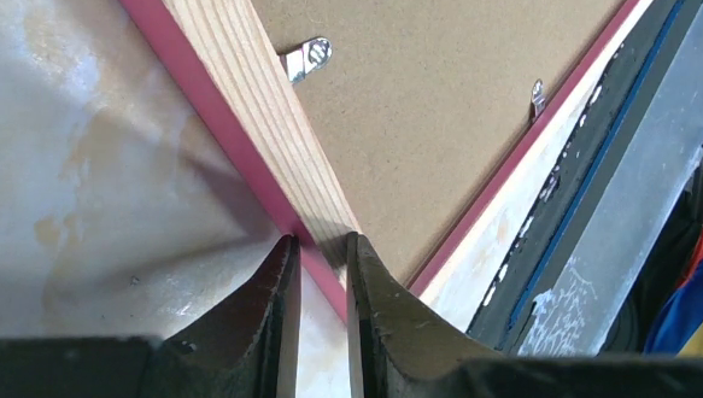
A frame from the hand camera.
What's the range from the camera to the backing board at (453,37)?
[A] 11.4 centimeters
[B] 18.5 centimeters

B

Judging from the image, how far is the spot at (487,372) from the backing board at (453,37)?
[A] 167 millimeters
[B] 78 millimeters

A

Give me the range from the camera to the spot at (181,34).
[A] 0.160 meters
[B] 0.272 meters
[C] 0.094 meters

C

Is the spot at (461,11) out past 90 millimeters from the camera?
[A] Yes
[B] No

A

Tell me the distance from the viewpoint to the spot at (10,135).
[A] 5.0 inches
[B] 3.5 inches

B

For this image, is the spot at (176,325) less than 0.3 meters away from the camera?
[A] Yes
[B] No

A

